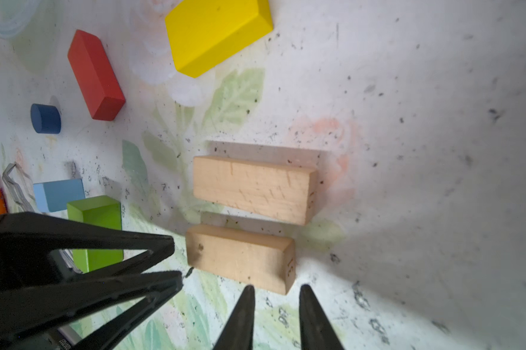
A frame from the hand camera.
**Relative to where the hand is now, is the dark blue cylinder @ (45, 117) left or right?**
Left

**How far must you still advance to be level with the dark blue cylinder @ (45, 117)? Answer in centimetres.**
Roughly 17 cm

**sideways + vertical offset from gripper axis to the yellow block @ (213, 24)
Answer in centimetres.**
Left 3 cm, then up 11 cm

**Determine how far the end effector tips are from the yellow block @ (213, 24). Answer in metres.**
Roughly 0.13 m

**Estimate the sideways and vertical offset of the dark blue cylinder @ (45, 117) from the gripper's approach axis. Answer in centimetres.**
Left 25 cm, then up 5 cm

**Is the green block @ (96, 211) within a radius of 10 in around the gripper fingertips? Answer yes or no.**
Yes

